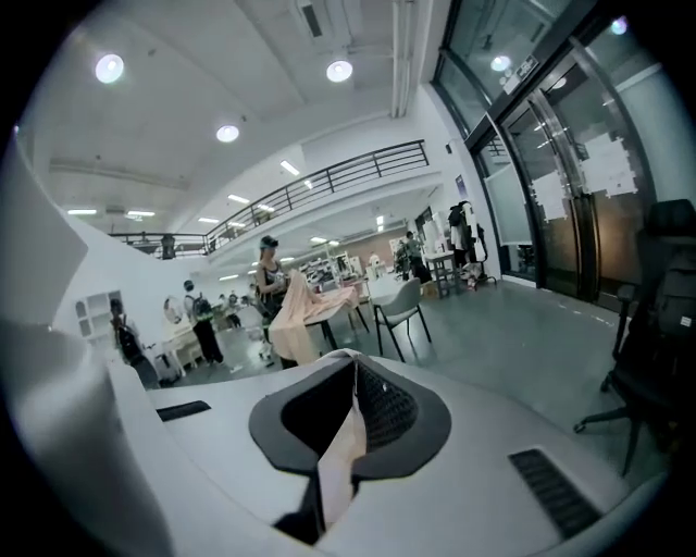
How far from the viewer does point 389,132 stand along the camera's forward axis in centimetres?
348.7

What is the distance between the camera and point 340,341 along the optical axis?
91.50 inches

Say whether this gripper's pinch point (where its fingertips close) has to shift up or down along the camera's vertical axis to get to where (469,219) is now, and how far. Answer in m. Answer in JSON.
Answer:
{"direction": "up", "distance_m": 1.089}

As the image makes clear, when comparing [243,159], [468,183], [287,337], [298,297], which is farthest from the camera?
[243,159]

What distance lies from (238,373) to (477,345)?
3.12 meters

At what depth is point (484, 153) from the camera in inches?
81.21

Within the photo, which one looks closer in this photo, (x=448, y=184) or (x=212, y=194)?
(x=448, y=184)

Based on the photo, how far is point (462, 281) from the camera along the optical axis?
312.7cm

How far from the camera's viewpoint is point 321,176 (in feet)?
13.00

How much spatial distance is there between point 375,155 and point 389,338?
4.32 meters

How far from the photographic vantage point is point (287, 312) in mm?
1383

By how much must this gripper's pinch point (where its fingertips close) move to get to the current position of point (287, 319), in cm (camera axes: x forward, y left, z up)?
(121.8, 58.7, -29.5)

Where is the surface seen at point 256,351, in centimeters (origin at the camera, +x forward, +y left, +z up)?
(264.0, 188.4, -136.8)

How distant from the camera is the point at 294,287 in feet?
5.09

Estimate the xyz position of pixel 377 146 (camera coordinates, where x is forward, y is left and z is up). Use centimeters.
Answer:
(360.7, -54.5, 347.1)

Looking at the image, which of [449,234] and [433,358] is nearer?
[433,358]

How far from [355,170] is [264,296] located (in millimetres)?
3858

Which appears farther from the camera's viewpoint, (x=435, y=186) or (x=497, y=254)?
(x=435, y=186)

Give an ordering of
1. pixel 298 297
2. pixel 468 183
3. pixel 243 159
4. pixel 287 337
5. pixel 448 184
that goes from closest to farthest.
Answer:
pixel 287 337, pixel 298 297, pixel 468 183, pixel 448 184, pixel 243 159

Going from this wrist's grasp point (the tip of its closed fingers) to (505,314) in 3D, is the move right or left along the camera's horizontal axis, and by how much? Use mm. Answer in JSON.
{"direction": "right", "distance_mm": 1811}

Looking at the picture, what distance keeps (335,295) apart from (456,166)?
131.64 inches

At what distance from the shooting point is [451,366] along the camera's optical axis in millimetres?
1234

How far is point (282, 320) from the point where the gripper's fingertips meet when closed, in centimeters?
141.5

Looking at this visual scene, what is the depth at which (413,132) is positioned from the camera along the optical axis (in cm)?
336.6

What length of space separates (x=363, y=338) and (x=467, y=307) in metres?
1.57

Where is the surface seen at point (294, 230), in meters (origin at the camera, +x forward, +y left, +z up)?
(4.289, 1.740, 1.349)

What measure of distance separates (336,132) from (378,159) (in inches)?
60.85
